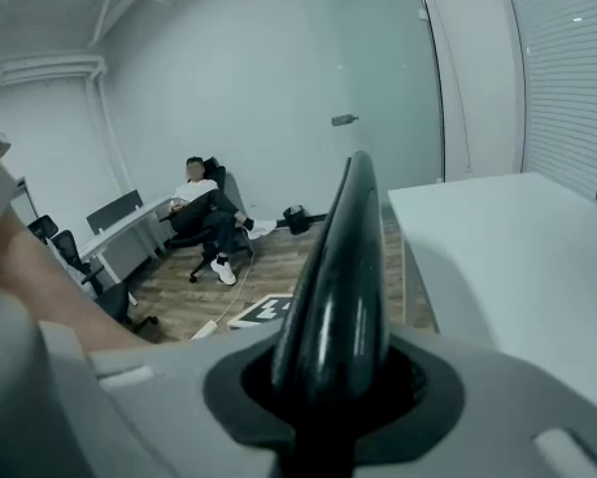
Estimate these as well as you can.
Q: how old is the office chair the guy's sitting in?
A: can't tell from a photo
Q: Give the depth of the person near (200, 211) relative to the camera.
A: Around 5.2 ft.
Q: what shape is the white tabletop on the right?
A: flat, looks rectangular
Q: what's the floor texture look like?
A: brown wood-plank grain
